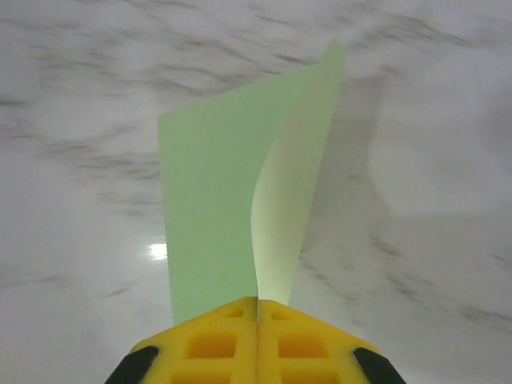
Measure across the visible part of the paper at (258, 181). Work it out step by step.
Actual span ≈ 8.4 cm
Opposite edges: (162, 189), (316, 177)
Apparent span = √((316 − 162)² + (189 − 177)²) = 154 px
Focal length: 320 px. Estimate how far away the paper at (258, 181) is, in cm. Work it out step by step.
Depth = focal length × actual span ÷ apparent span = 320 × 8.4 ÷ 154 = 17.5 cm
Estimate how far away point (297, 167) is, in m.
0.161
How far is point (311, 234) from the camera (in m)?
0.159
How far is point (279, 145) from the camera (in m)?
0.163
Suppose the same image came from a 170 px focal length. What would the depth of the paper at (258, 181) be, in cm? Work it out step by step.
Depth = focal length × actual span ÷ apparent span = 170 × 8.4 ÷ 154 = 9.3 cm
